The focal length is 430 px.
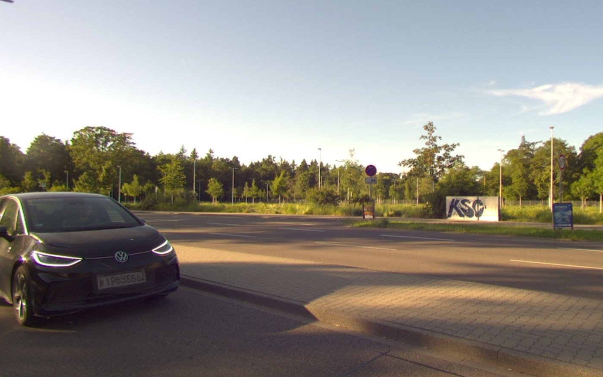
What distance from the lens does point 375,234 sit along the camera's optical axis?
1682 centimetres

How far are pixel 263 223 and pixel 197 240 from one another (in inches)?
434

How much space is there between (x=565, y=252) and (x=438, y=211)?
52.4 ft

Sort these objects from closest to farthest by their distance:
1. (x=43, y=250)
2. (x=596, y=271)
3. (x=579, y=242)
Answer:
(x=43, y=250), (x=596, y=271), (x=579, y=242)

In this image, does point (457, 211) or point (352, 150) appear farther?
point (352, 150)

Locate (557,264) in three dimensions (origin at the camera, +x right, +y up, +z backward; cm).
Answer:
(531, -153, -850)

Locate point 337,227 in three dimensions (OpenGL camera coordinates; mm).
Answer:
(1858, -1905, -21792)

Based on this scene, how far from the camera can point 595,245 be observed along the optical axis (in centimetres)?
1241

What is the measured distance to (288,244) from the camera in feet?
44.5

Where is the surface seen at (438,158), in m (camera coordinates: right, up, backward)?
(9.41, 2.00, -28.58)

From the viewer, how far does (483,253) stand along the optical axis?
34.4 ft

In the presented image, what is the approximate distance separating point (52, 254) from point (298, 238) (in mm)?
10491

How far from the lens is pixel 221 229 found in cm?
2052

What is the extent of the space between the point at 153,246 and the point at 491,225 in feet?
56.2

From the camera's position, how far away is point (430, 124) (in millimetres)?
28246

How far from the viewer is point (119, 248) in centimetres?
557

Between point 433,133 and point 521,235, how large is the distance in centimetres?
1387

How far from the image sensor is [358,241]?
1377 cm

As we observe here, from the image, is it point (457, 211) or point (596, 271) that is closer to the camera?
point (596, 271)

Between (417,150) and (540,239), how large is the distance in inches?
587

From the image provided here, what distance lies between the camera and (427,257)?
9821 mm

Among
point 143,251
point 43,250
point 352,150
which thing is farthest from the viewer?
point 352,150
